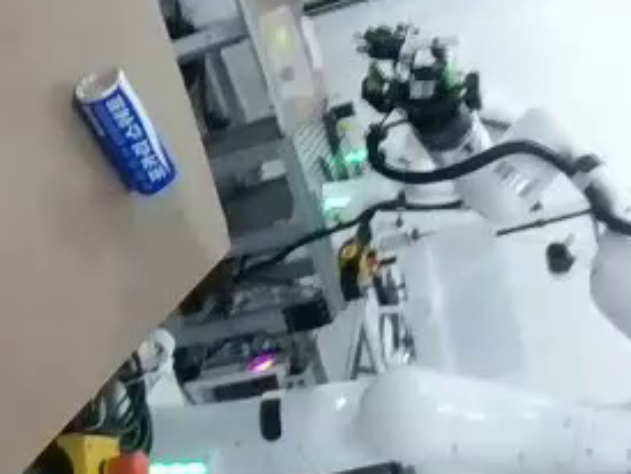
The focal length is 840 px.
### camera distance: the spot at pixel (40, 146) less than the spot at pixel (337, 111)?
Yes

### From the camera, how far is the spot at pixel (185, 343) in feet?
The spot at pixel (185, 343) sits about 9.7 feet away.

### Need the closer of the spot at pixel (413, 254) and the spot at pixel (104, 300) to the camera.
the spot at pixel (104, 300)

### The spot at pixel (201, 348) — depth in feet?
Its depth is about 9.8 feet.

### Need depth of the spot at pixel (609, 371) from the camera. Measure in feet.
Its depth is about 13.4 feet.

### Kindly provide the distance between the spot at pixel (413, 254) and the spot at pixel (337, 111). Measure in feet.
2.1 feet

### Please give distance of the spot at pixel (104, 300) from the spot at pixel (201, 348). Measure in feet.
My estimate is 7.6 feet.

